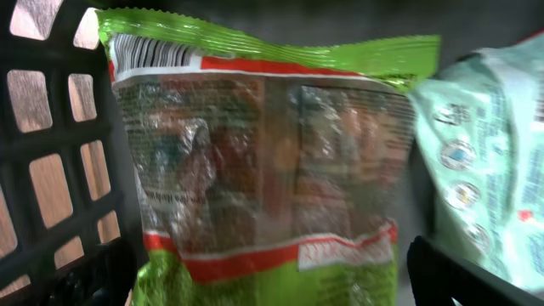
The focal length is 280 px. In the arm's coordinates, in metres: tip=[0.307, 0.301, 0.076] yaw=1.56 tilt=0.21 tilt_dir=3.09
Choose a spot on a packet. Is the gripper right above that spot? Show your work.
Packet: at (270, 134)
Going straight down, the gripper lands at: (270, 239)
Gap right in the image ≈ 0.000 m
Gap up in the image ≈ 0.038 m
Image right, in the arm's axes = (cos(yaw), sin(yaw)) = (cos(1.56), sin(1.56)) = (0.011, 1.000)
Image up, in the arm's axes = (-sin(yaw), cos(yaw)) = (-1.000, 0.011)
Move = gap right × image right + gap up × image up = 0.000 × (0.011, 1.000) + 0.038 × (-1.000, 0.011) = (-0.038, 0.000) m
New position = tip + move = (0.307, 0.301) + (-0.038, 0.000) = (0.269, 0.301) m
Distance to move = √((-0.038)² + 0.000²) = 0.038 m
Lined up (within 0.02 m)? 0.038 ≥ 0.02, so no
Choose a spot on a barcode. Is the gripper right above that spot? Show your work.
Barcode: at (142, 52)
Going straight down, the gripper lands at: (270, 239)
Gap right in the image ≈ -0.049 m
Gap up in the image ≈ 0.067 m
Image right, in the arm's axes = (cos(yaw), sin(yaw)) = (cos(1.56), sin(1.56)) = (0.011, 1.000)
Image up, in the arm's axes = (-sin(yaw), cos(yaw)) = (-1.000, 0.011)
Move = gap right × image right + gap up × image up = -0.049 × (0.011, 1.000) + 0.067 × (-1.000, 0.011) = (-0.068, -0.048) m
New position = tip + move = (0.307, 0.301) + (-0.068, -0.048) = (0.239, 0.253) m
Distance to move = √((-0.068)² + (-0.048)²) = 0.083 m
Lined up (within 0.02 m)? 0.083 ≥ 0.02, so no
